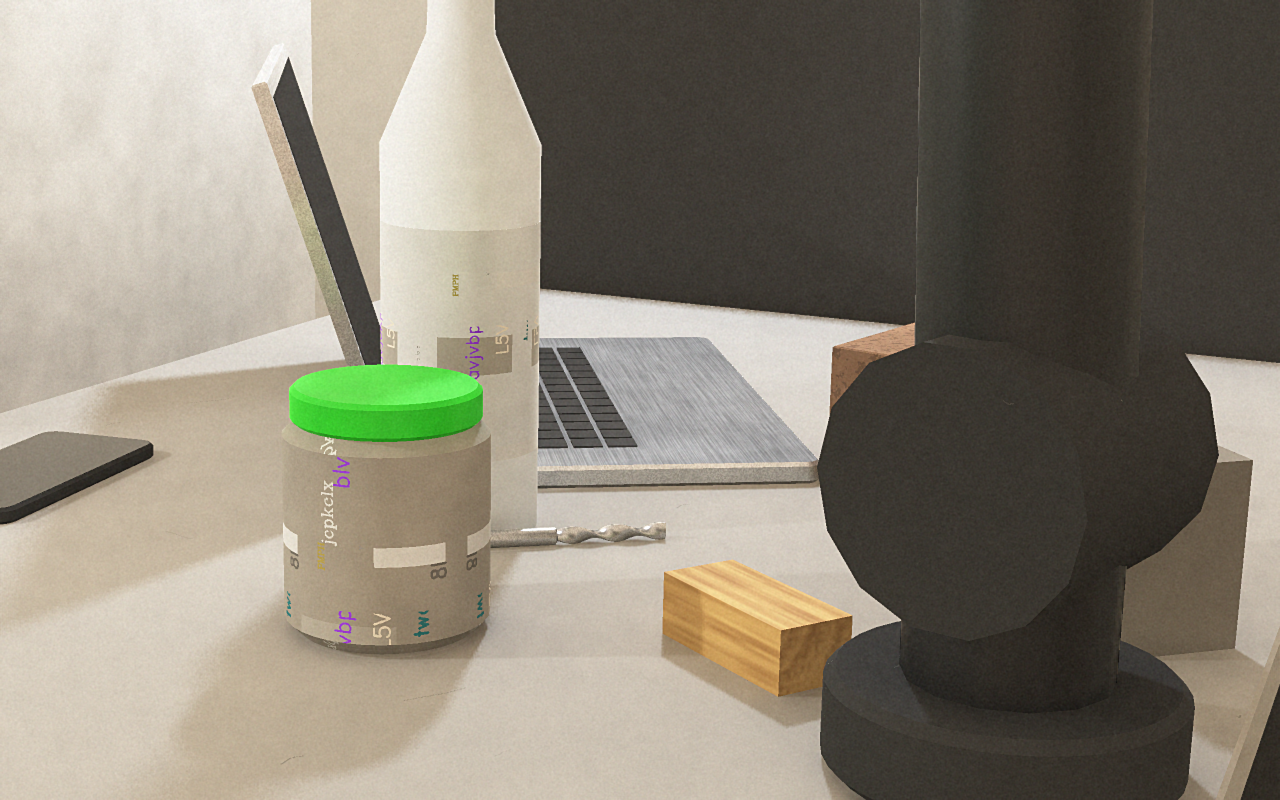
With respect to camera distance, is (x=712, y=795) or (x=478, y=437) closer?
(x=712, y=795)

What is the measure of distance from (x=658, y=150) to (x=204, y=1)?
0.372 metres

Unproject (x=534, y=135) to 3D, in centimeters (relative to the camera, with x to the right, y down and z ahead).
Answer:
(-4.9, -12.4, 92.6)

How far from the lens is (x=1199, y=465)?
675 millimetres

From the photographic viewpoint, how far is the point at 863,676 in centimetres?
68.7

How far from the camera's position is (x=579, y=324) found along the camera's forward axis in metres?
1.478

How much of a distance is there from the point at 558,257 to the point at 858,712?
0.982 metres

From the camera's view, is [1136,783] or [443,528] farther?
[443,528]

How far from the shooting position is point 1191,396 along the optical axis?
0.676m

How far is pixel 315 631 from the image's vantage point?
79.5cm

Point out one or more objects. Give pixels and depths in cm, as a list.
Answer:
- laptop [585,383]: 122.5 cm

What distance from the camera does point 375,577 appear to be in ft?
2.564

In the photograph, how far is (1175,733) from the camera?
655 mm

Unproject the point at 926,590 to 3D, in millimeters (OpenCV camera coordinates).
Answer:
(93, 62, 646)

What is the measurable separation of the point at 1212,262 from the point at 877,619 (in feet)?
2.165

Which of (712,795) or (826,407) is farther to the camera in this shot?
(826,407)

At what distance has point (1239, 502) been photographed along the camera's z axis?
2.654ft

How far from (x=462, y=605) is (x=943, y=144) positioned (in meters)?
0.289
